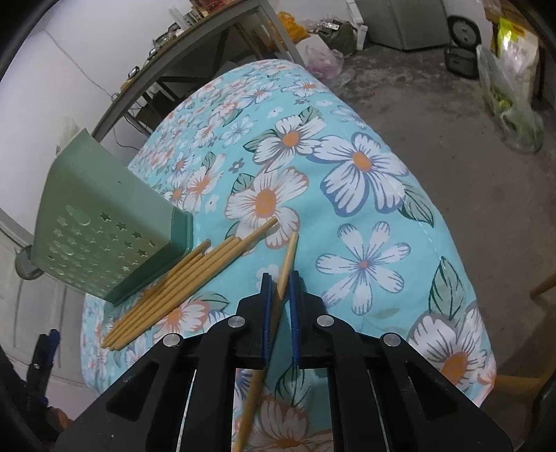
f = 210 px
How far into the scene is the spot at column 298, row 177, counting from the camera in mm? 143
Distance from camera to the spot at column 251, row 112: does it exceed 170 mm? Yes.
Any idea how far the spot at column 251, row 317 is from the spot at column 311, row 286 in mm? 38
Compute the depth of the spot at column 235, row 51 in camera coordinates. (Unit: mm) 1190
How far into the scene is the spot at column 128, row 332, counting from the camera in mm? 156
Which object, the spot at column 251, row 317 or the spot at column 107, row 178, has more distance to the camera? spot at column 107, row 178
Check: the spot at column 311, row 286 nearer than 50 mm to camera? No.
